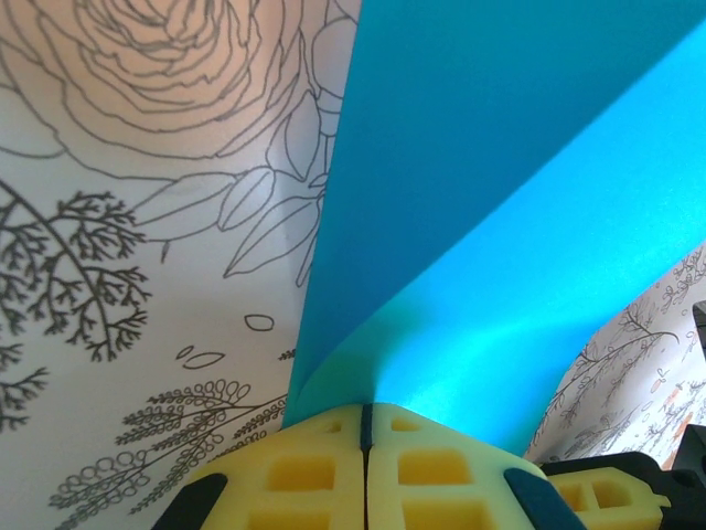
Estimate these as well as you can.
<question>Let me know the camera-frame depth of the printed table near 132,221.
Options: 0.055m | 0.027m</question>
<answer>0.055m</answer>
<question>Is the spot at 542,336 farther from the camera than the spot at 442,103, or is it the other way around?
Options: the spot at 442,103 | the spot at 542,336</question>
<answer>the spot at 542,336</answer>
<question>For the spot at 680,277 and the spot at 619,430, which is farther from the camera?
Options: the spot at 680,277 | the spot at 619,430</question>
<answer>the spot at 619,430</answer>
